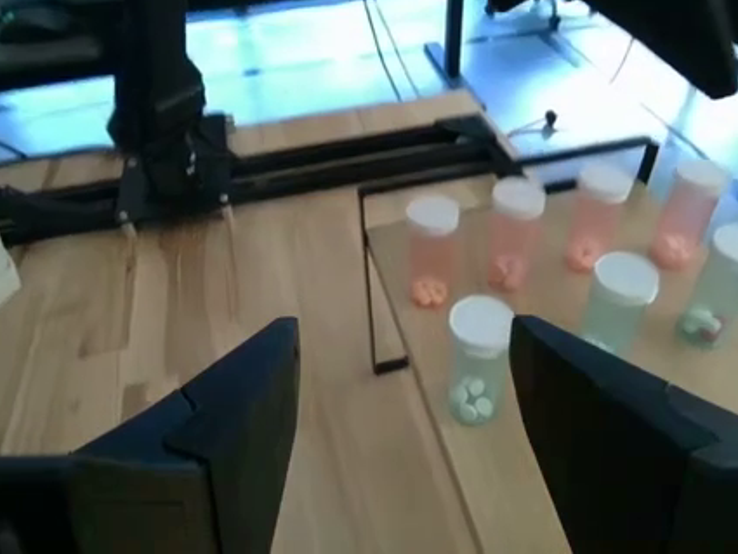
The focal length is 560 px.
Looking at this photo, what's the depth of the white cap at (x=624, y=273)? Give it in inches. No need to be exact. Digits only. Answer: 10
I'd like to know the width of the white cap at (x=624, y=273). Give it in inches. No need to be exact. Digits only. Answer: 1
